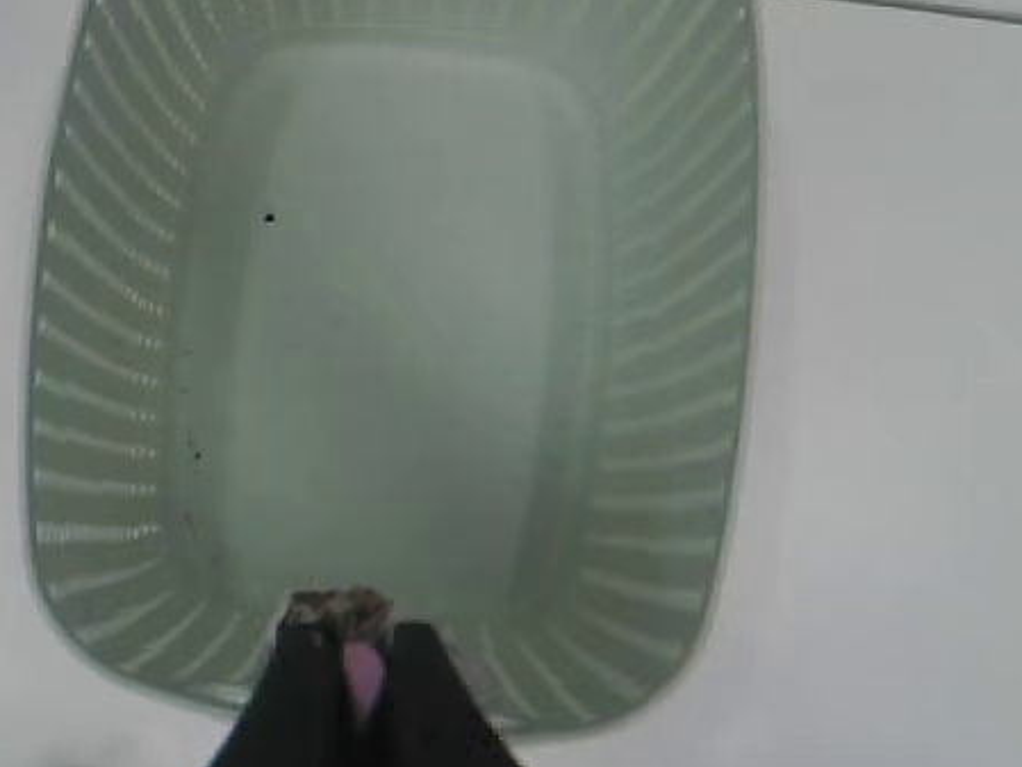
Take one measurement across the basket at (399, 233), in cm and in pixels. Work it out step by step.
Physical span ≈ 15.9 cm
Opposite edges: (33, 326), (747, 326)
Span in pixels = 747 - 33 = 714 px
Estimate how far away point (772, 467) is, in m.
0.324
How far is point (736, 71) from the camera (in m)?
0.265
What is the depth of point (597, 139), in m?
0.338
